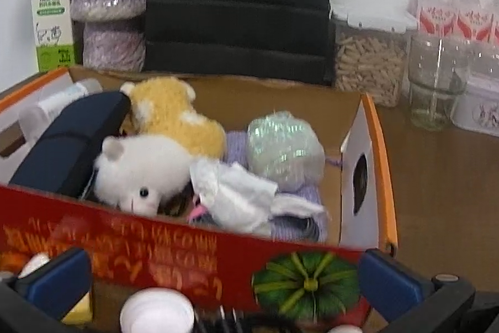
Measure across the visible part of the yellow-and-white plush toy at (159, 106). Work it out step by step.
Physical size ≈ 9.5 cm
Endpoints: (120, 90), (225, 133)
Apparent size = √((225 − 120)² + (133 − 90)²) = 113 px
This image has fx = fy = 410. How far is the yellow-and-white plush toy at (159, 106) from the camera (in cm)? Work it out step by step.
Distance from the camera = focal length × physical size ÷ apparent size = 410 × 9.5 ÷ 113 = 34.5 cm
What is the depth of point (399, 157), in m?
0.410
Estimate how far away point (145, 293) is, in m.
0.225
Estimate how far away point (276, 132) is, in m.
0.322
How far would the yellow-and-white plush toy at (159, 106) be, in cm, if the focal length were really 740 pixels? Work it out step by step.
Distance from the camera = focal length × physical size ÷ apparent size = 740 × 9.5 ÷ 113 = 62.2 cm
